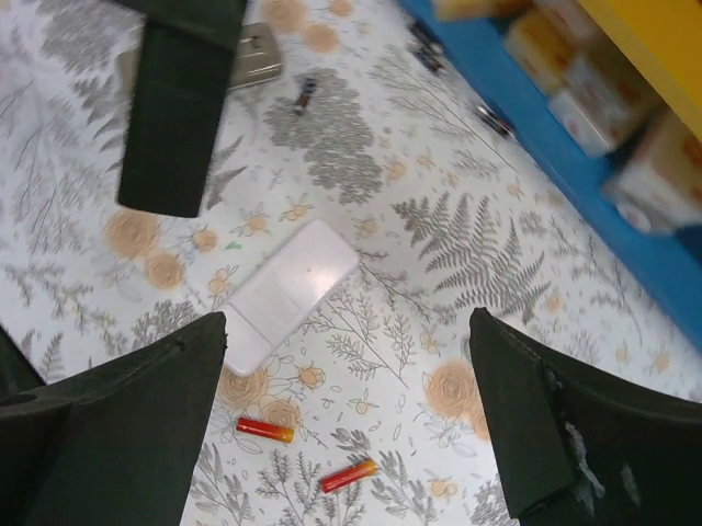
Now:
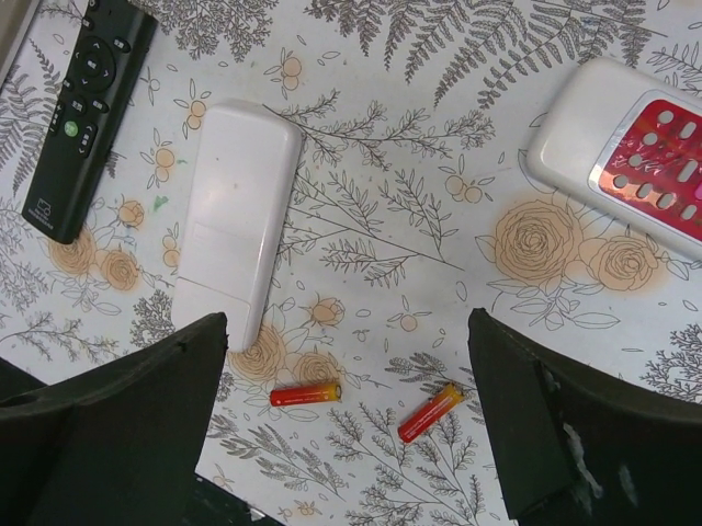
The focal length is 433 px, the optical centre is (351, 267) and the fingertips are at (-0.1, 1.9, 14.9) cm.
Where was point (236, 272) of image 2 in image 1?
[274, 320]
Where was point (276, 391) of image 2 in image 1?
[243, 419]
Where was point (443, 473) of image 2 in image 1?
out of view
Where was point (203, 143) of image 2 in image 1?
[302, 234]
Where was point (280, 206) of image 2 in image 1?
[324, 297]
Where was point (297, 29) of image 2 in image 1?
[383, 210]
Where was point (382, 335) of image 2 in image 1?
[340, 409]
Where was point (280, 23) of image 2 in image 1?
[375, 202]
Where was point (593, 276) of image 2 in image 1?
[472, 423]
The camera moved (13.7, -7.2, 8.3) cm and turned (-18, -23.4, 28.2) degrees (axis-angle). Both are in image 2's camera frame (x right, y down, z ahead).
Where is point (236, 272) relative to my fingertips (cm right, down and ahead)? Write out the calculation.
Same point in image 1: (274, 320)
Lens distortion: small
Without the rotation = (274, 320) rotated by (18, 23.4, -28.2) degrees = (449, 173)
Disparity in x = 449 - 236 = 213 px
Pixels from centre = 449 - 351 = 98 px
Depth = (focal length * move right - pixels from centre * move ahead) / disparity = (433 * 13.7 - 98 * 8.3) / 213 = (5932.1 - 813.4) / 213 = 5118.7 / 213 = 24.0 cm
Right of the camera = (x - centre x) * depth / focal length = (236 - 351) * 24.0 / 433 = -6.4 cm
Down from the camera = (y - centre y) * depth / focal length = (272 - 267) * 24.0 / 433 = 0.3 cm
From the fingertips = (right, down, depth) - fingertips = (-6.4, 0.3, 24.0) - (-0.1, 1.9, 14.9) = (-6.3, -1.6, 9.1) cm
Between the fingers? no
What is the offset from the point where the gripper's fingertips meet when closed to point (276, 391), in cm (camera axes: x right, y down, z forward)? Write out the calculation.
Same point in image 1: (243, 419)
Lens distortion: small
Without the rotation = (243, 419) rotated by (18, 23.4, -28.2) degrees = (466, 270)
Disparity in x = 466 - 276 = 190 px
Pixels from centre = 466 - 351 = 115 px
Depth = (focal length * move right - pixels from centre * move ahead) / disparity = (433 * 13.7 - 115 * 8.3) / 190 = (5932.1 - 954.5) / 190 = 4977.6 / 190 = 26.2 cm
Right of the camera = (x - centre x) * depth / focal length = (276 - 351) * 26.2 / 433 = -4.5 cm
Down from the camera = (y - centre y) * depth / focal length = (391 - 267) * 26.2 / 433 = 7.5 cm
From the fingertips = (right, down, depth) - fingertips = (-4.5, 7.5, 26.2) - (-0.1, 1.9, 14.9) = (-4.4, 5.6, 11.3) cm
Between the fingers? no
